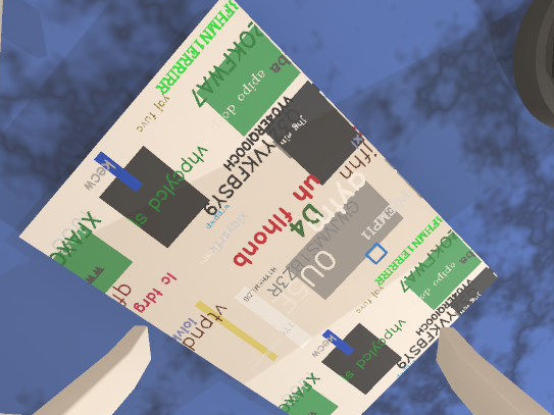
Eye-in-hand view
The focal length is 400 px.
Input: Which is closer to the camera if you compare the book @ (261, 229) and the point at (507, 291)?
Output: the book @ (261, 229)
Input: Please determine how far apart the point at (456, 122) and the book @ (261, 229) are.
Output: 129 mm
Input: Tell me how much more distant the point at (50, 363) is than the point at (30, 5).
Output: 41 mm
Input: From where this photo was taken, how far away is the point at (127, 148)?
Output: 187 mm
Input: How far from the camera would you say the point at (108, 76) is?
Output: 197 mm
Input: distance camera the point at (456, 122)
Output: 226 mm
